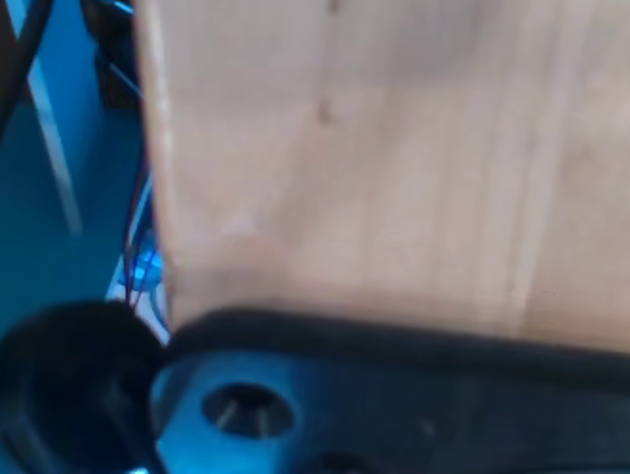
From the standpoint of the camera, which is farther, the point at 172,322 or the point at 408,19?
the point at 172,322

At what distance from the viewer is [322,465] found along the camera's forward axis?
160 mm

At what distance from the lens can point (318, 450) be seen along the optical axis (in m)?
0.158

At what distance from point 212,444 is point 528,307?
0.050 m

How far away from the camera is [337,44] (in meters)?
0.115

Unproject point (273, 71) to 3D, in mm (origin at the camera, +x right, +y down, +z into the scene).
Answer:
(-4, -17, 119)

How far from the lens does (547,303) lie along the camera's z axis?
13.8 cm

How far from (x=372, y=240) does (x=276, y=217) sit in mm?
11

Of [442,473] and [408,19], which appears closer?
[408,19]

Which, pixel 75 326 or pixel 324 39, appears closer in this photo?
pixel 324 39

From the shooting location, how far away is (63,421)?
0.528ft

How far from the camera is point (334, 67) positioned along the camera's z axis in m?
0.118

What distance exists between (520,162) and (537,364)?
3.1cm

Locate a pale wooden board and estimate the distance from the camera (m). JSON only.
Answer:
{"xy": [495, 29], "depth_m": 0.112}

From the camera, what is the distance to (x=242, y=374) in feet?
0.488

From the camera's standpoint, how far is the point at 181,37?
0.387 ft

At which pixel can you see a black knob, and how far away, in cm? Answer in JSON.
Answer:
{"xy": [65, 389], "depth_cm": 16.2}

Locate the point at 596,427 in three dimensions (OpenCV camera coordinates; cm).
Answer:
(3.5, 2.4, 14.4)

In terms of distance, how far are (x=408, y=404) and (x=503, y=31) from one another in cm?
5.5
